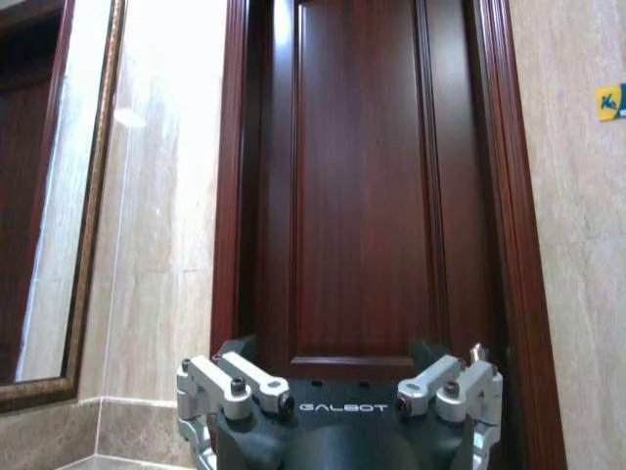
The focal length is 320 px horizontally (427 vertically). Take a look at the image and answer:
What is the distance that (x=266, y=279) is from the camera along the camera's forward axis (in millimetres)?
1009

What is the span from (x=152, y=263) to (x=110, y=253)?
0.153 meters

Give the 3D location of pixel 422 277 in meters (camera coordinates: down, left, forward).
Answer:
(0.081, -0.294, 0.890)

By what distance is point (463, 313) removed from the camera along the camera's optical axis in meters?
0.841

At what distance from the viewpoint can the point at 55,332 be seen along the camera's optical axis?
3.335 ft

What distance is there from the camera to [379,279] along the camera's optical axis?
3.046 feet

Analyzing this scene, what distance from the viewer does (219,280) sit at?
90.9 centimetres

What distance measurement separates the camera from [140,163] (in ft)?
3.529

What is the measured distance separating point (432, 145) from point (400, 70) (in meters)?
0.225

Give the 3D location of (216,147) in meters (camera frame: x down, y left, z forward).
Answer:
(-0.218, 0.319, 1.014)

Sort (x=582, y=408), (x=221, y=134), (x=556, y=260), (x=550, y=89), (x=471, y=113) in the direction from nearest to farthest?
1. (x=582, y=408)
2. (x=556, y=260)
3. (x=550, y=89)
4. (x=471, y=113)
5. (x=221, y=134)

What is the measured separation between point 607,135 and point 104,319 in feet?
4.608

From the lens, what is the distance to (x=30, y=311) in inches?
42.02

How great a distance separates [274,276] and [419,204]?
18.44 inches

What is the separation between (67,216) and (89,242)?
27.4 cm

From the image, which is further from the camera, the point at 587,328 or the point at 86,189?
the point at 86,189

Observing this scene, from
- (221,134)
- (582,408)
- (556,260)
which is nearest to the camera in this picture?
(582,408)

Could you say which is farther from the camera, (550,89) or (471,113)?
(471,113)

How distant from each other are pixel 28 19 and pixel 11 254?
73.7cm

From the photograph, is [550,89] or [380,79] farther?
[380,79]

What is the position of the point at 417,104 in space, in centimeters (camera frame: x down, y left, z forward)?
(-31.0, -30.9, 98.0)

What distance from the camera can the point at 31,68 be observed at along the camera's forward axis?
56.33 inches

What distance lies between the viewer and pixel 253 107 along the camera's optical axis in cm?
106.5
